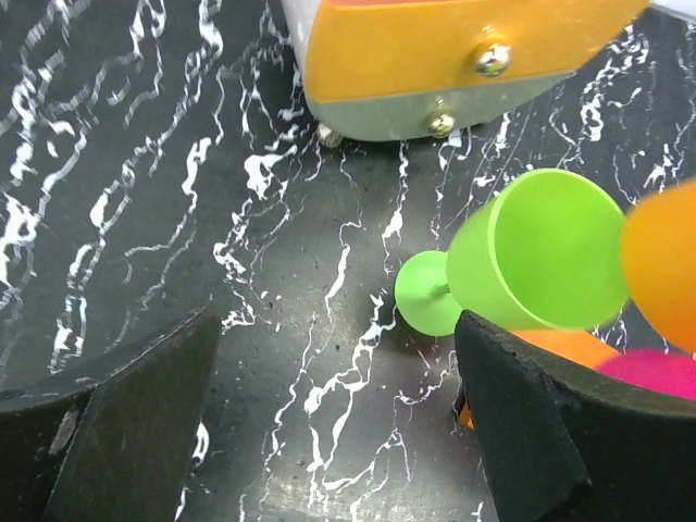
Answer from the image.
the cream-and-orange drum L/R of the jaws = right
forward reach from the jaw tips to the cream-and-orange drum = 18.0cm
